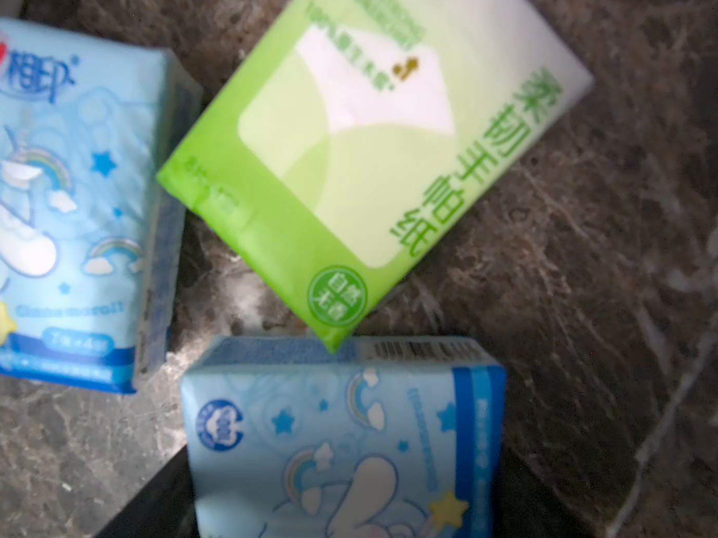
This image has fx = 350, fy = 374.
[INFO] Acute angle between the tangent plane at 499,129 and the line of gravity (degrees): 87
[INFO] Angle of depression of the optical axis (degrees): 80
